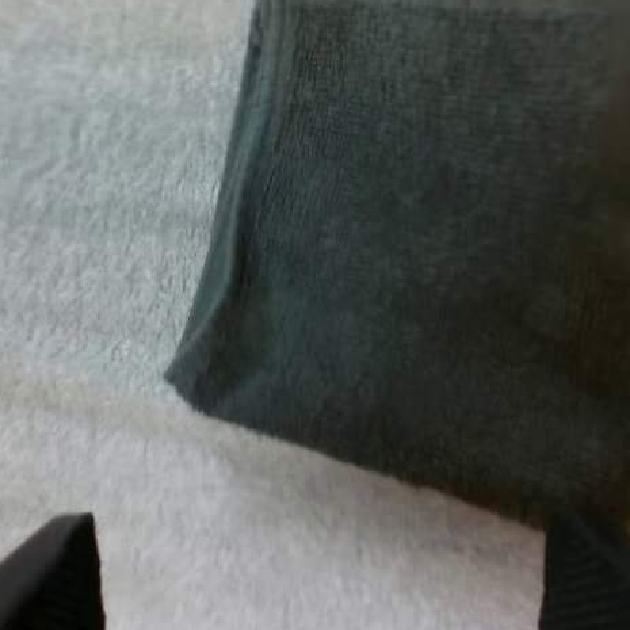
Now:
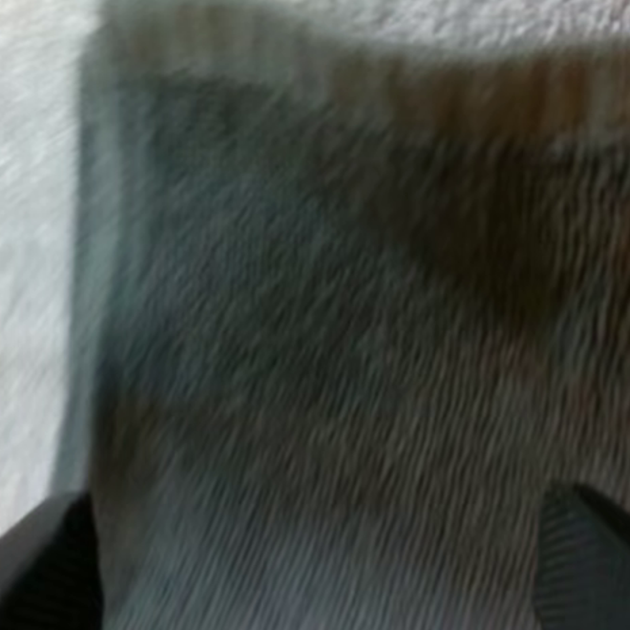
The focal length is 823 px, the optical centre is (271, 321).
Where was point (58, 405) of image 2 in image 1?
[205, 250]
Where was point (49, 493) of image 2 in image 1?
[191, 313]
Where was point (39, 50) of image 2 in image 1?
out of view
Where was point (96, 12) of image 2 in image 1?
out of view
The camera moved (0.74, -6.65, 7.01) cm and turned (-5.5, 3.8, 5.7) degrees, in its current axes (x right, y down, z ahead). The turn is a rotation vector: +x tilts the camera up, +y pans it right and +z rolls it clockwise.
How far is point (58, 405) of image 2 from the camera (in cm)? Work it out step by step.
In image 1: (205, 250)
Lens distortion: small
Corrected for the turn = (205, 250) rotated by (5.5, -3.8, -5.7) degrees = (138, 179)
Parallax in y = 179 - 405 = -226 px
Pixels from centre = 179 - 321 = -142 px
Depth = (focal length × move down - pixels from centre × move ahead) / parallax = (823 × (-6.65) - (-142) × 7.01) / (-226) = (-5472.95 - (-995.42)) / (-226) = -4477.53 / (-226) = 19.8 cm
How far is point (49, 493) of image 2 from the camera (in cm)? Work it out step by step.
In image 1: (191, 313)
Lens distortion: small
Corrected for the turn = (191, 313) rotated by (5.5, -3.8, -5.7) degrees = (131, 244)
Parallax in y = 244 - 493 = -249 px
Pixels from centre = 244 - 321 = -77 px
Depth = (focal length × move down - pixels from centre × move ahead) / parallax = (823 × (-6.65) - (-77) × 7.01) / (-249) = (-5472.95 - (-539.77)) / (-249) = -4933.18 / (-249) = 19.8 cm
